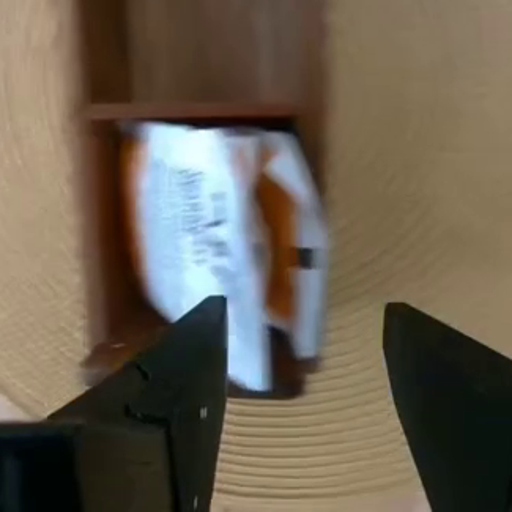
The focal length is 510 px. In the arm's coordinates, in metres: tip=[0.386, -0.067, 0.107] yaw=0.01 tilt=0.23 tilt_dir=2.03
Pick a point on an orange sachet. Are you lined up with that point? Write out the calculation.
Orange sachet: at (215, 252)
Going straight down, the gripper lands at: (315, 286)
Offset right in the picture ≈ -0.025 m
Offset up in the picture ≈ 0.011 m
Picture right, in the arm's axes = (cos(yaw), sin(yaw)) = (cos(0.01), sin(0.01)) = (1.000, 0.010)
Picture up, in the arm's axes = (-sin(yaw), cos(yaw)) = (-0.010, 1.000)
Move = offset right × picture right + offset up × picture up = -0.025 × (1.000, 0.010) + 0.011 × (-0.010, 1.000) = (-0.025, 0.011) m
Goal = tip + move = (0.386, -0.067) + (-0.025, 0.011) = (0.361, -0.056) m
Distance to move = √((-0.025)² + 0.011²) = 0.027 m
Lined up (within 0.02 m)? 0.027 ≥ 0.02, so no
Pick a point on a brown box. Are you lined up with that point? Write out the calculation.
Brown box: at (204, 32)
Going straight down, the gripper lands at: (315, 286)
Offset right in the picture ≈ -0.042 m
Offset up in the picture ≈ 0.081 m
Picture right, in the arm's axes = (cos(yaw), sin(yaw)) = (cos(0.01), sin(0.01)) = (1.000, 0.010)
Picture up, in the arm's axes = (-sin(yaw), cos(yaw)) = (-0.010, 1.000)
Move = offset right × picture right + offset up × picture up = -0.042 × (1.000, 0.010) + 0.081 × (-0.010, 1.000) = (-0.043, 0.081) m
Goal = tip + move = (0.386, -0.067) + (-0.043, 0.081) = (0.343, 0.014) m
Distance to move = √((-0.043)² + 0.081²) = 0.092 m
Lined up (within 0.02 m)? 0.092 ≥ 0.02, so no
